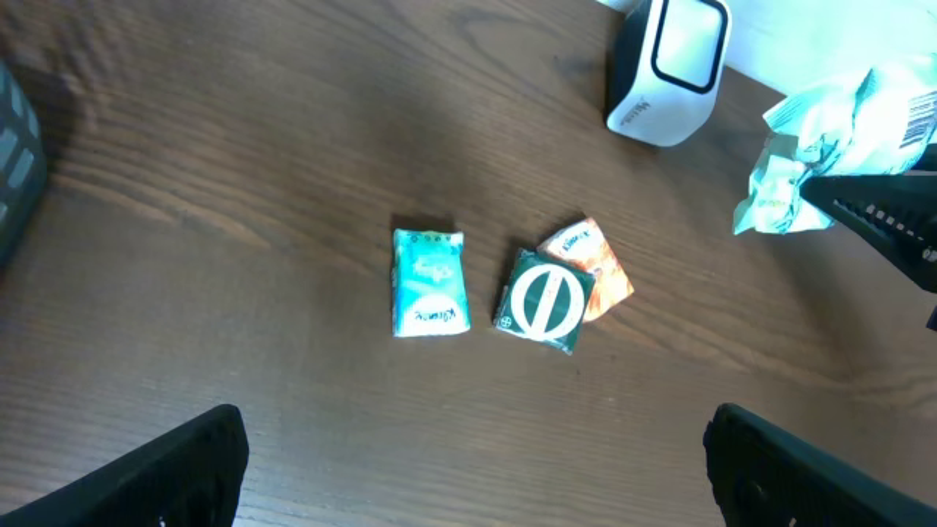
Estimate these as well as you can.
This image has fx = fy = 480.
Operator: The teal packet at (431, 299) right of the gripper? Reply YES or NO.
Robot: NO
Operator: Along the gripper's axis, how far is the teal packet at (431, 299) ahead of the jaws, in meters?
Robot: About 0.215 meters along the axis.
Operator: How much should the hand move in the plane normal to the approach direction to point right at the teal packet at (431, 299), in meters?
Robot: The in-plane displacement from the gripper axis to the teal packet at (431, 299) amounts to 0.029 meters to the left and 0.095 meters down.
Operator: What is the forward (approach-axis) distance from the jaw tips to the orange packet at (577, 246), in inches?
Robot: The orange packet at (577, 246) is 11.2 inches ahead.
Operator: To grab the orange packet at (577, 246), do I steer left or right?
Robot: Right, that's it.
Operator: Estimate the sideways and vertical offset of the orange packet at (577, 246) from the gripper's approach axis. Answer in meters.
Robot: You'd move 0.085 meters to the right and 0.086 meters down.
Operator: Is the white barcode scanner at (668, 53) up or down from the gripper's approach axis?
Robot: Go up.
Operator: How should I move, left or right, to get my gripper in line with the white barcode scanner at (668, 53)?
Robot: For the white barcode scanner at (668, 53), it's right.
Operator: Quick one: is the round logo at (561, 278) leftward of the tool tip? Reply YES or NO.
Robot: NO
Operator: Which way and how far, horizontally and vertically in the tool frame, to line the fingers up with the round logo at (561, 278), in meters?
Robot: In the gripper frame, pointing the fingers straight at the round logo at (561, 278) calls for a shift of 0.067 meters to the right and 0.096 meters down.
